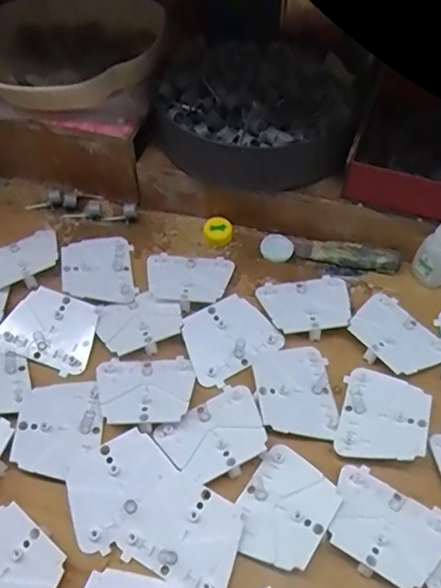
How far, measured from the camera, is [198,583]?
1.140ft

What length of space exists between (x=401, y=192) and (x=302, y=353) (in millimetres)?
169

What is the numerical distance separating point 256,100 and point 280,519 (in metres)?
0.393

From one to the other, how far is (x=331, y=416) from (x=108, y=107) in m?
0.364

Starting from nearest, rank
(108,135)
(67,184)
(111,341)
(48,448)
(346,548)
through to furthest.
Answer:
(346,548) → (48,448) → (111,341) → (108,135) → (67,184)

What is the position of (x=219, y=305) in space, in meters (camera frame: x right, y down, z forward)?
(-0.001, 0.010, 0.475)

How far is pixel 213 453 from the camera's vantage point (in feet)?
1.297

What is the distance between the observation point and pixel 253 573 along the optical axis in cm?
35.4

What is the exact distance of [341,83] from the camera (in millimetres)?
548

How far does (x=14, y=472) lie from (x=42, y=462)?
0.023 metres

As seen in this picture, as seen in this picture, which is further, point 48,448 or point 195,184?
point 195,184

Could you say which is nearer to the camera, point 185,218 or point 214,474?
point 214,474

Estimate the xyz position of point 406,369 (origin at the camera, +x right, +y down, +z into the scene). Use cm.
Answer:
(15.3, 6.2, 43.5)

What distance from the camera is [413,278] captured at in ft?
1.692

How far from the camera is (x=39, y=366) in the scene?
17.64 inches

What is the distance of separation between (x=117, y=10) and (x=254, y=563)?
1.793 ft

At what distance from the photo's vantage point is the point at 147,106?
1.740 ft

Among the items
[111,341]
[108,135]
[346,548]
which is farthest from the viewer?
[108,135]

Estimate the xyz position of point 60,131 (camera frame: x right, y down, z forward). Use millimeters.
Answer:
(-163, -165, 539)

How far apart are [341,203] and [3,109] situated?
36.4 centimetres

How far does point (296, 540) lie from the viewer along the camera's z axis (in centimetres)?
35.7

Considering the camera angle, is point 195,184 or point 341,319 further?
point 195,184

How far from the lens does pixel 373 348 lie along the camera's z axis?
1.461 ft
